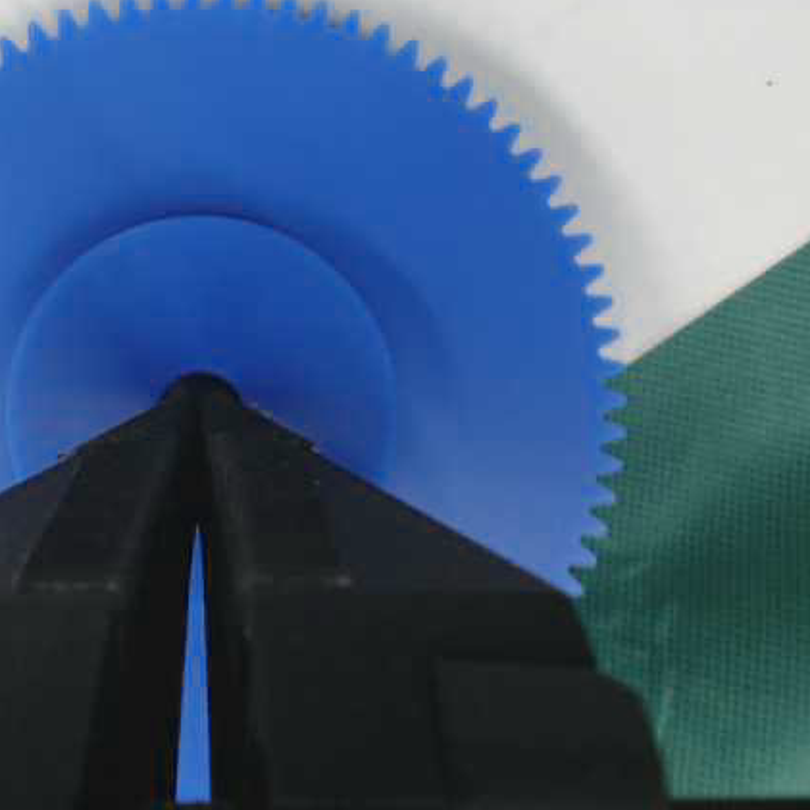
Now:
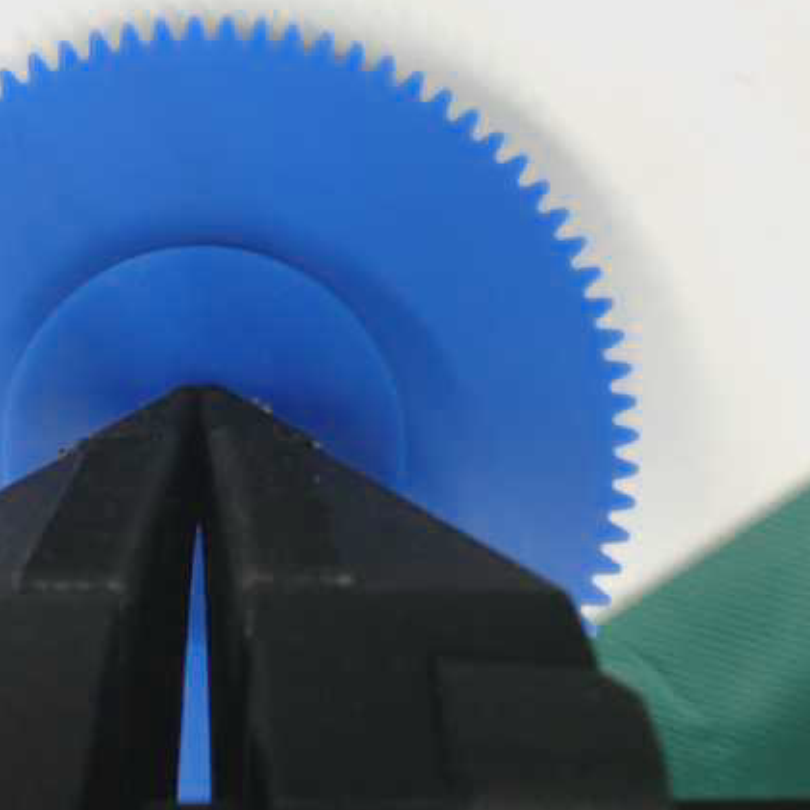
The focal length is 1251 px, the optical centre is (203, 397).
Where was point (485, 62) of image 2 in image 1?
[480, 26]
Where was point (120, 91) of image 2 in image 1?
[121, 53]
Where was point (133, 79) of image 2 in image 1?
[134, 42]
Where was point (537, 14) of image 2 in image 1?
out of view
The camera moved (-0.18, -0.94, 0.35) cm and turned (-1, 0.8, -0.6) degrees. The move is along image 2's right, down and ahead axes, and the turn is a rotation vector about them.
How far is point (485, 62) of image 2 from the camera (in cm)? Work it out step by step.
Same point in image 1: (480, 26)
Lens distortion: small
With the camera's turn undone = (480, 26) rotated by (1, -0.8, 0.6) degrees = (467, 6)
Shift in y = 6 − 62 = -56 px
Pixels from centre = 6 − 397 = -391 px
Depth = (focal length × move down − pixels from centre × move ahead) / shift = (1251 × (-0.94) − (-391) × 0.35) / (-56) = (-1175.94 − (-136.85)) / (-56) = -1039.09 / (-56) = 18.6 cm
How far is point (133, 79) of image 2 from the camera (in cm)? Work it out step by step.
Same point in image 1: (134, 42)
Lens distortion: small
With the camera's turn undone = (134, 42) rotated by (1, -0.8, 0.6) degrees = (120, 17)
Shift in y = 17 − 79 = -62 px
Pixels from centre = 17 − 397 = -380 px
Depth = (focal length × move down − pixels from centre × move ahead) / shift = (1251 × (-0.94) − (-380) × 0.35) / (-62) = (-1175.94 − (-133)) / (-62) = -1042.94 / (-62) = 16.8 cm
